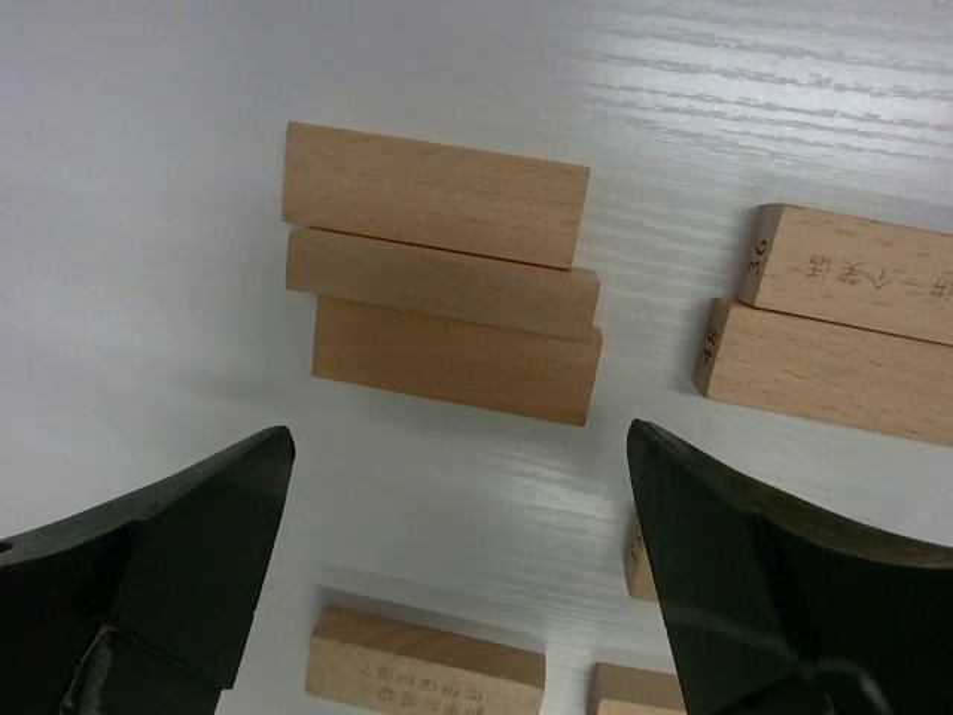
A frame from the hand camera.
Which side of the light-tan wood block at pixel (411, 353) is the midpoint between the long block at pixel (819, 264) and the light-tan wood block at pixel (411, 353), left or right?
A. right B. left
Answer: A
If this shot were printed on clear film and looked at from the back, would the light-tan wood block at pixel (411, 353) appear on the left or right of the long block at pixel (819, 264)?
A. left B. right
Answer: B
